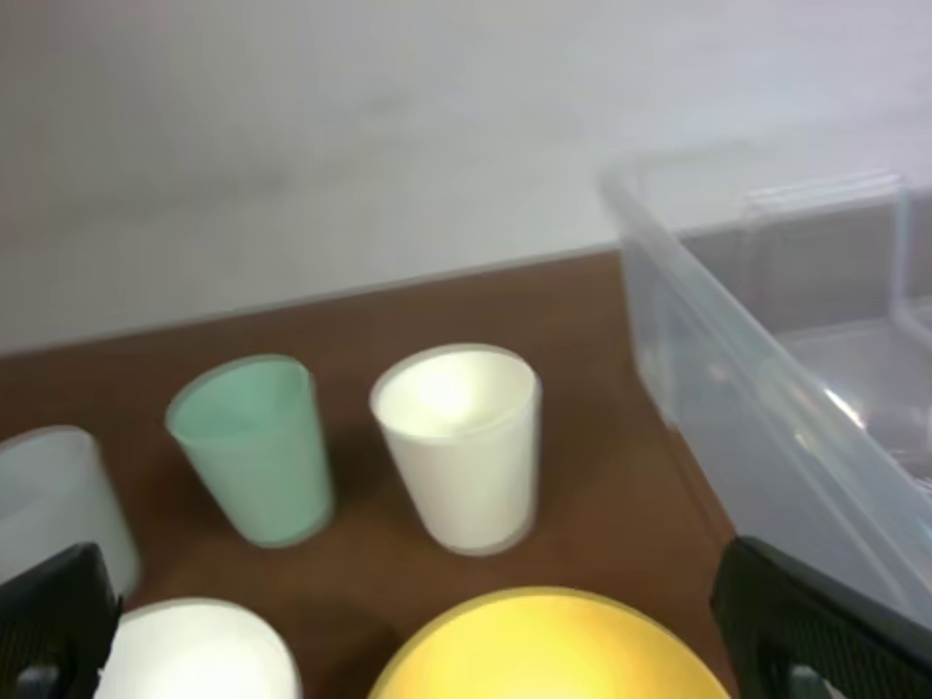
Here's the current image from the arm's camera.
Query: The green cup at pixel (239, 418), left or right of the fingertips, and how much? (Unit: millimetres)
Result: 107 mm left.
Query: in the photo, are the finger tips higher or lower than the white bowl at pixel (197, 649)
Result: In the photo, the finger tips appear higher than the white bowl at pixel (197, 649).
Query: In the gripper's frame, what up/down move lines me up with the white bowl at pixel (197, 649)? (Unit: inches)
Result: Move the gripper 6.0 in down.
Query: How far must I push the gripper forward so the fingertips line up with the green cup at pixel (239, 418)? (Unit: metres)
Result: 0.243 m ahead.
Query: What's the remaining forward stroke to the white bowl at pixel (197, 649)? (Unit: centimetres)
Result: Something like 10.7 cm.
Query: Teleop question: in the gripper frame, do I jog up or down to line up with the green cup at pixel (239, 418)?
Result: It's down in the gripper's frame.
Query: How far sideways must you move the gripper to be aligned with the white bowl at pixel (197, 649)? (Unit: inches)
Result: Approximately 3.6 in left.
